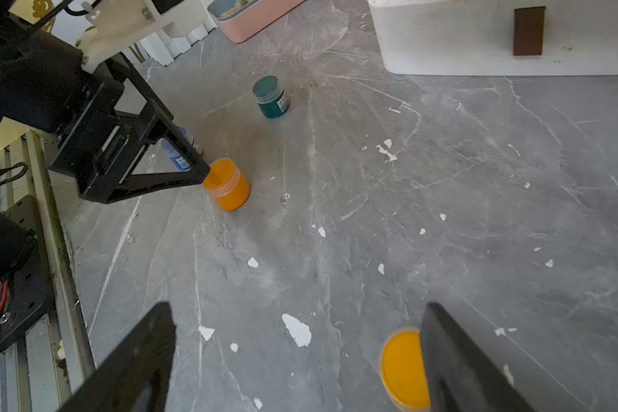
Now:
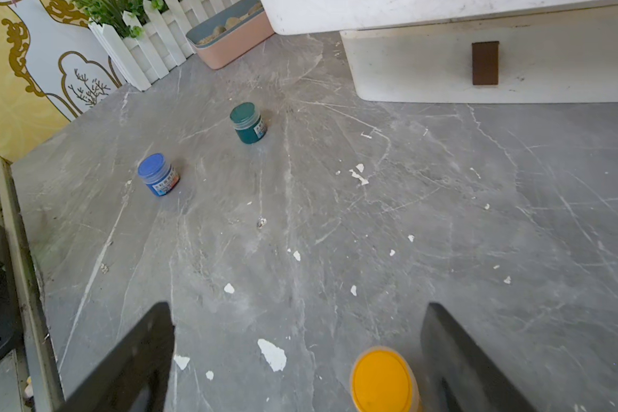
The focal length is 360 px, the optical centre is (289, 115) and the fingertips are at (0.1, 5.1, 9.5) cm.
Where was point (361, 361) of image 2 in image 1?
[390, 341]
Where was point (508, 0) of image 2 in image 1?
out of view
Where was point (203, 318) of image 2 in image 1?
[226, 290]
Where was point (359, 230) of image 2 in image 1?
[387, 208]
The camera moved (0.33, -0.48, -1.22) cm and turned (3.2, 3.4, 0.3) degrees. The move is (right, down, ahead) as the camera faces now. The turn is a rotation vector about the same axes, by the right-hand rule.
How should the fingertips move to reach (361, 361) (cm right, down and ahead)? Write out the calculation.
Same point in image 1: (390, 341)
Lens distortion: small
With the camera's turn undone = (390, 341) rotated by (-3.2, -3.4, -0.3) degrees = (372, 366)
Parallax in x = 372 - 361 = 11 px
Pixels from centre = 372 - 289 = 83 px
Depth = (focal length * move right - pixels from centre * move ahead) / parallax = (360 * 0.33 - 83 * (-1.22)) / 11 = (118.8 - (-101.26)) / 11 = 220.06 / 11 = 20.0 cm
Right of the camera: about 4.0 cm
Down from the camera: about 12.7 cm
Offset = (right, down, depth) - fingertips = (4.0, 12.7, 20.0) - (0.1, 5.1, 9.5) = (3.9, 7.6, 10.5) cm
Between the fingers? no
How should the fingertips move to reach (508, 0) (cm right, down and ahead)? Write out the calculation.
Same point in image 1: out of view, so can't triangulate
Depth by eye: about 17.6 cm
Right of the camera: about 10.7 cm
Down from the camera: about -5.2 cm
Offset = (right, down, depth) - fingertips = (10.7, -5.2, 17.6) - (0.1, 5.1, 9.5) = (10.6, -10.3, 8.1) cm
Between the fingers? no
